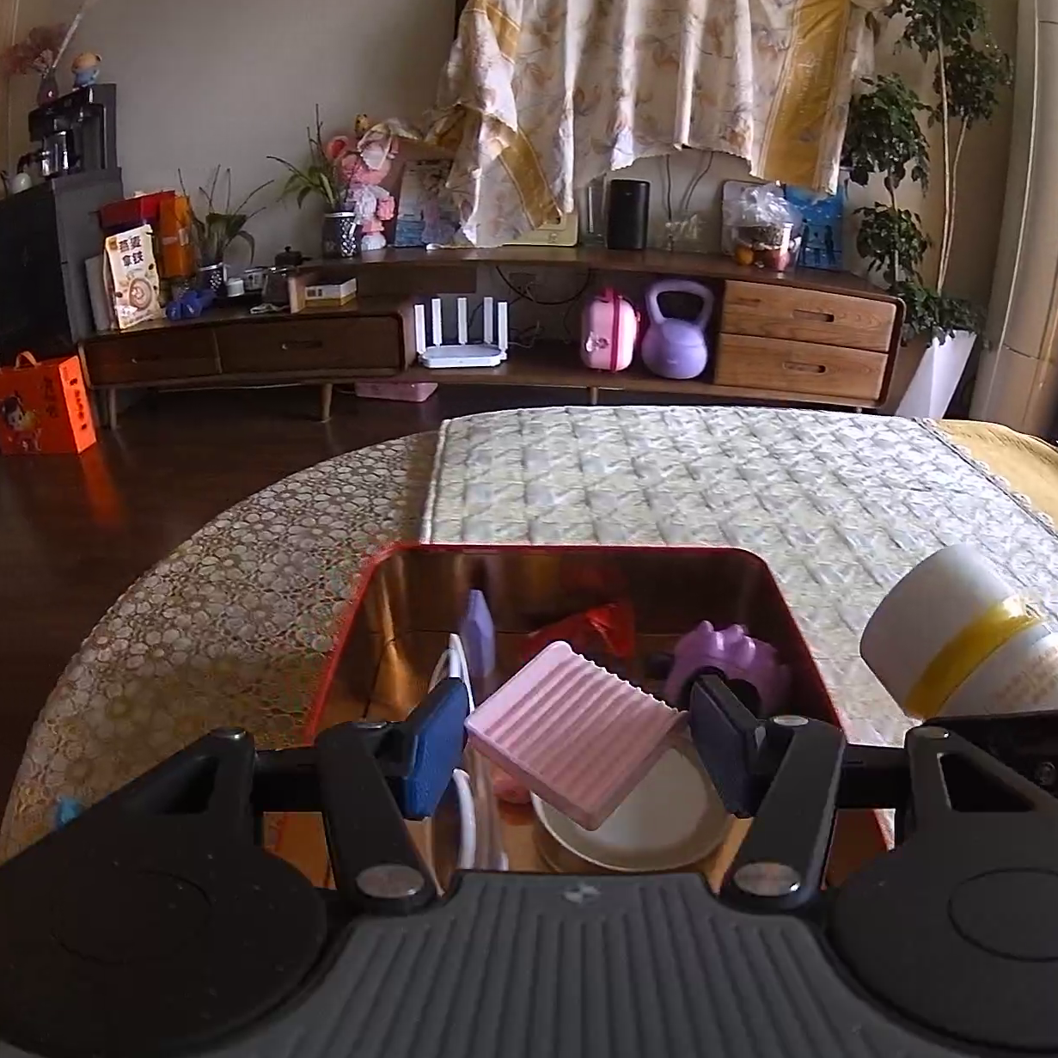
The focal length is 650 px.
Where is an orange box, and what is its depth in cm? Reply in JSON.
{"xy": [34, 400], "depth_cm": 150.0}
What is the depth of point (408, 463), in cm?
50.8
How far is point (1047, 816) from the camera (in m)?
0.059
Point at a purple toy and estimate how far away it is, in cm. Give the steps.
Position in the image: (741, 657)
Edges: (673, 663), (789, 672)
Size in the image = sqrt((789 - 673)^2 + (672 - 663)^2) = 116 px
Real size: about 4.7 cm
Distance from the camera = focal length * real size / size in the image = 650 * 4.7 / 116 = 26.3 cm
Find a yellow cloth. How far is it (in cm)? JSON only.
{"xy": [578, 71], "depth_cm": 143.2}
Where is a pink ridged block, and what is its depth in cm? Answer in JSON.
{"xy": [578, 735], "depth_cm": 15.1}
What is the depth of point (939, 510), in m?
0.476
